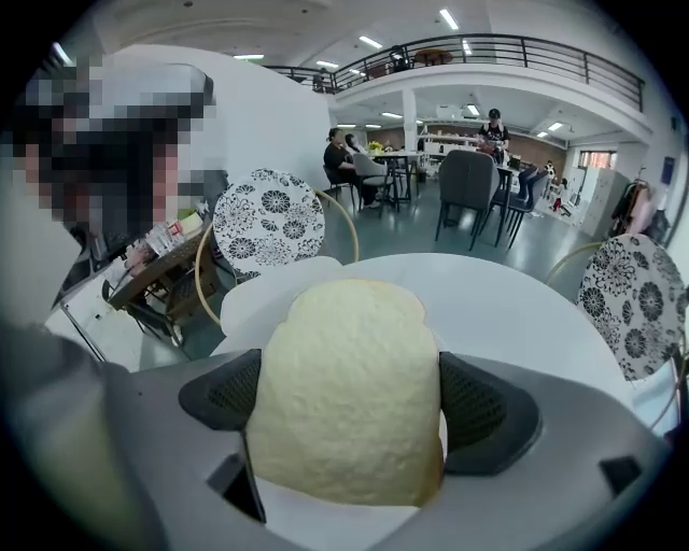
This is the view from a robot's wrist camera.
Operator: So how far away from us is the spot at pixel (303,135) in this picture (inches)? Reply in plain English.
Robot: The camera is separated from the spot at pixel (303,135) by 93.9 in.
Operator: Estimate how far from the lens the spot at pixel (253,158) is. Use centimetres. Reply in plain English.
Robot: From where the picture was taken, the spot at pixel (253,158) is about 196.5 cm away.
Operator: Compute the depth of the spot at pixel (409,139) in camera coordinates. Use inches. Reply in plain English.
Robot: Looking through the camera, the spot at pixel (409,139) is about 123.4 in away.
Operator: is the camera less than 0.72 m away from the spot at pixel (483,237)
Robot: no
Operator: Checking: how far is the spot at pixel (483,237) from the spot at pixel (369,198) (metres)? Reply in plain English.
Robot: The actual distance between the spot at pixel (483,237) and the spot at pixel (369,198) is close to 1.538 m.
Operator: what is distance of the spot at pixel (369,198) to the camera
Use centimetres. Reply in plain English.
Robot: The depth of the spot at pixel (369,198) is 219.4 cm.
